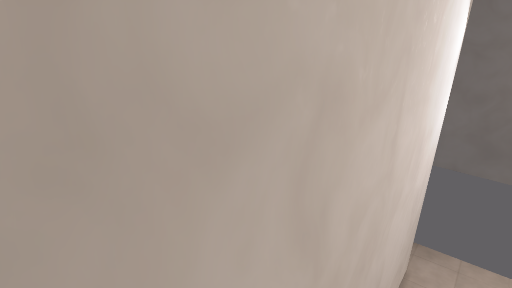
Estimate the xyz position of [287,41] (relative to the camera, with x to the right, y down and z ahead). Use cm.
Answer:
(4.6, -15.0, 48.8)

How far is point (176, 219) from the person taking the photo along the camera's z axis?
38.9 cm

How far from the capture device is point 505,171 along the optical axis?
14.434ft

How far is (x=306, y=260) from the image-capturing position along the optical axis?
780 mm

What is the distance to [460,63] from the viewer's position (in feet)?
14.32

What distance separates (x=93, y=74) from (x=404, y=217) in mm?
2025

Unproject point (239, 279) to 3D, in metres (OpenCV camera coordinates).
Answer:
(-0.027, 0.222, 0.544)

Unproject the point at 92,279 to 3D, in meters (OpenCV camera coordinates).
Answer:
(-0.155, 0.129, 0.315)

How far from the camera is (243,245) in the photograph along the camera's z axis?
528 mm

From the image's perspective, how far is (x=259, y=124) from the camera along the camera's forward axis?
481mm

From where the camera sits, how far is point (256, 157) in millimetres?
496

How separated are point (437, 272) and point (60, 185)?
328.5 centimetres

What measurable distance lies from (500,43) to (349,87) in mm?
4476

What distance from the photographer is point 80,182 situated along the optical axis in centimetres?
28.2

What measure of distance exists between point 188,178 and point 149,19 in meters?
0.18

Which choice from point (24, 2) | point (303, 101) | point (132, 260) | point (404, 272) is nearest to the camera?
point (24, 2)

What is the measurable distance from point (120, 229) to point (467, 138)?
5.21m

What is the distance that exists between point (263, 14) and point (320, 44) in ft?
0.58

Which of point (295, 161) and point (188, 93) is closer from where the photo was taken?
point (188, 93)

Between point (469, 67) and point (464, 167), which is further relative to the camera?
point (464, 167)

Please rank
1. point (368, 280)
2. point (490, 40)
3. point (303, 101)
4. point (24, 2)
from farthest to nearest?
point (490, 40)
point (368, 280)
point (303, 101)
point (24, 2)

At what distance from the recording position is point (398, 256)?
7.146 ft

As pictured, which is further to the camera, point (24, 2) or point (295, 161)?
point (295, 161)
